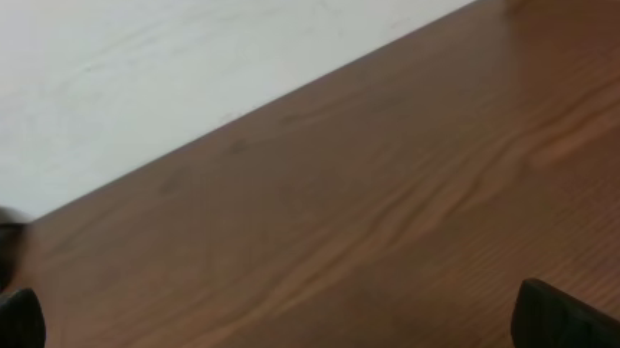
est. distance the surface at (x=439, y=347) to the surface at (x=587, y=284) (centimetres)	9
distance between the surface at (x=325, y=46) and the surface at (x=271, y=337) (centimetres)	42
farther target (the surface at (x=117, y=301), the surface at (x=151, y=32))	surface at (x=151, y=32)
